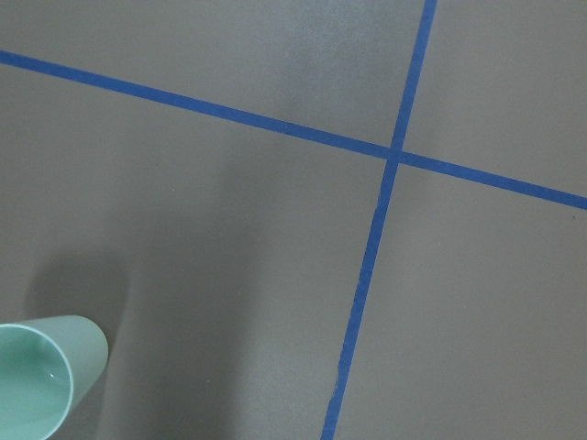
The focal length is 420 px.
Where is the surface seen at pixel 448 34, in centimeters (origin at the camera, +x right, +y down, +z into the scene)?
(13.2, -15.7, 36.0)

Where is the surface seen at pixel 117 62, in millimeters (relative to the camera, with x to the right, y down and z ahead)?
(-145, -128, 348)

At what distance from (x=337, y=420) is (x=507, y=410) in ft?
0.466

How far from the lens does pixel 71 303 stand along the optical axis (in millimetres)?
339

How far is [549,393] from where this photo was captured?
35.3 cm

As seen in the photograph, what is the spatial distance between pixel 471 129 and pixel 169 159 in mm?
254

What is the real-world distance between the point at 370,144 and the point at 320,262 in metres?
0.107

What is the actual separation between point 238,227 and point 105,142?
5.07 inches

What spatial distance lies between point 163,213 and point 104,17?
170mm

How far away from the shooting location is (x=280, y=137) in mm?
351

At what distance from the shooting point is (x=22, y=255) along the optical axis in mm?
339

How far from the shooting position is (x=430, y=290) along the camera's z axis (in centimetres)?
35.2

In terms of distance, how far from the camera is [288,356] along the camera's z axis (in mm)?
345

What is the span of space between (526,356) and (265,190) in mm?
259

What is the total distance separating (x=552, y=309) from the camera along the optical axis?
35.6 cm

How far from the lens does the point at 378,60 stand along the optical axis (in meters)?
0.357

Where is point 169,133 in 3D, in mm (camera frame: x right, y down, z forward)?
(-102, -70, 348)

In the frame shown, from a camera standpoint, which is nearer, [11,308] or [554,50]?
[11,308]

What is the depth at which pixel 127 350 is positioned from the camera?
340mm

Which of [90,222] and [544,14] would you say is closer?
[90,222]
